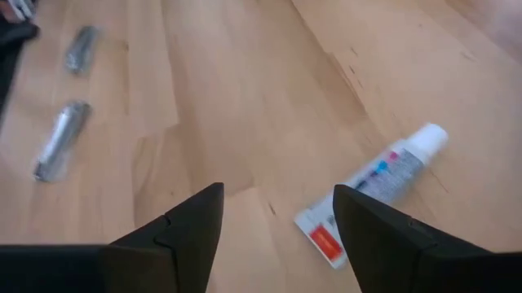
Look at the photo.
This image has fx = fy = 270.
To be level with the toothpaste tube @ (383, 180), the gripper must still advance 37 mm.
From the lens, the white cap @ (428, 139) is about 153 mm away.
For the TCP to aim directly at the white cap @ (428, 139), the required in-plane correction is 88 mm right and 7 mm up.
